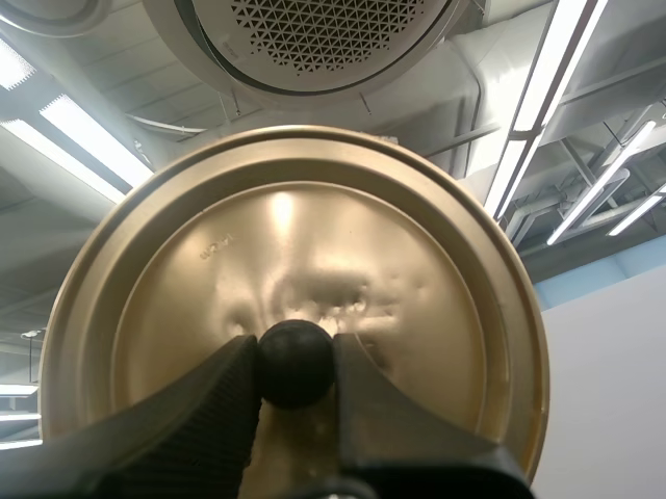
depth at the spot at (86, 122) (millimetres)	1126
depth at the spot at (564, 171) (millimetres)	2741
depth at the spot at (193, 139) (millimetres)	1928
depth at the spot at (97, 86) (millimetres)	1607
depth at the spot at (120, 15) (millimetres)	1411
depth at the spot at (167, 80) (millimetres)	1676
